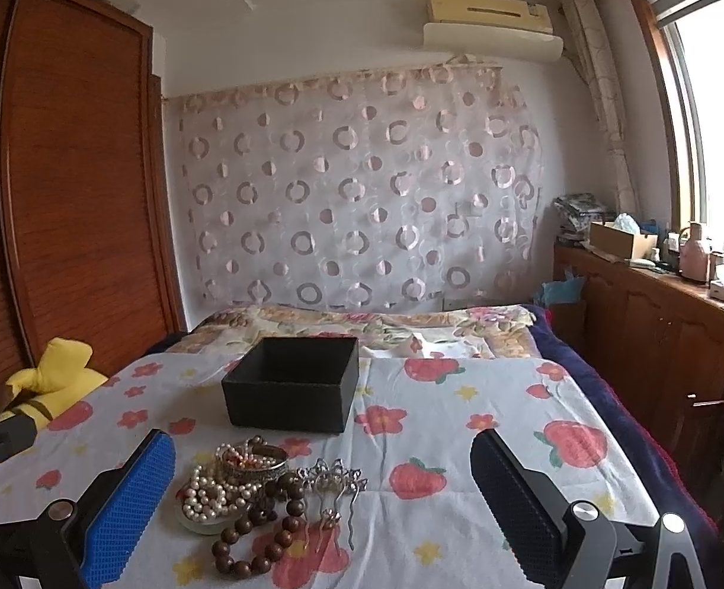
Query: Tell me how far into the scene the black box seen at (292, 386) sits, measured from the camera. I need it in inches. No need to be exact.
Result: Maybe 13 inches.
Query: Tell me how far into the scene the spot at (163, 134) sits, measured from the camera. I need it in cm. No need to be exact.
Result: I'd estimate 206 centimeters.
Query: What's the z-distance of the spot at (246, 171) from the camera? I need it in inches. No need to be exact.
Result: Estimated at 83 inches.
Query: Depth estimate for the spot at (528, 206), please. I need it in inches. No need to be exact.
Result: I'd say 80 inches.
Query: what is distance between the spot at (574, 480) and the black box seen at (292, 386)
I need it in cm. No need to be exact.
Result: About 28 centimeters apart.
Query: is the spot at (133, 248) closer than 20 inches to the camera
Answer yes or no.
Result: no
